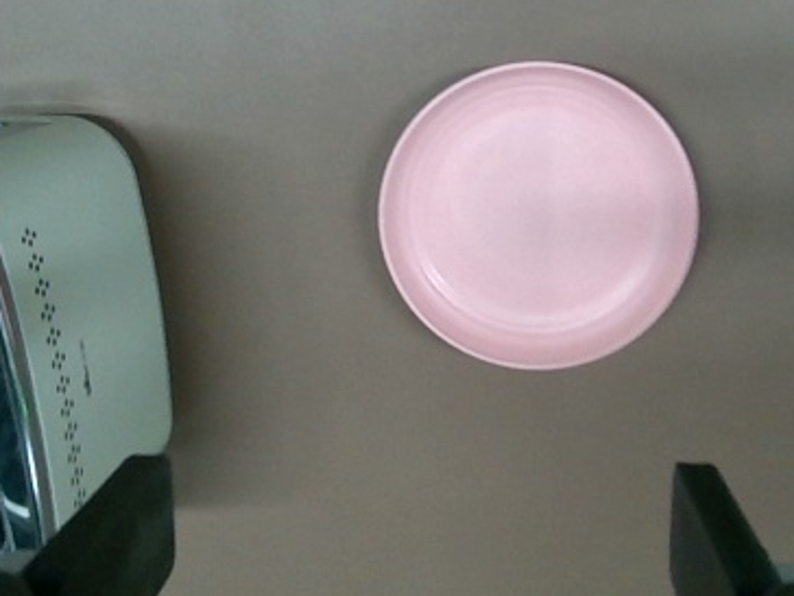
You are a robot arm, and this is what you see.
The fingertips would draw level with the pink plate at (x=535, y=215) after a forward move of 15 inches.
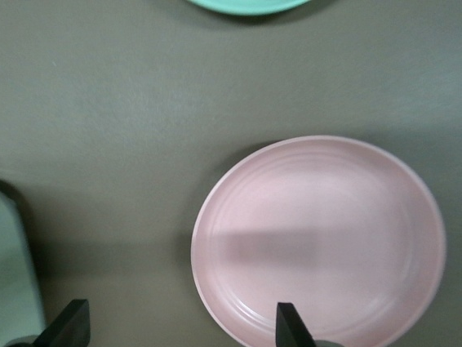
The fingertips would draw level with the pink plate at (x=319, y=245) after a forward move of 5 inches.
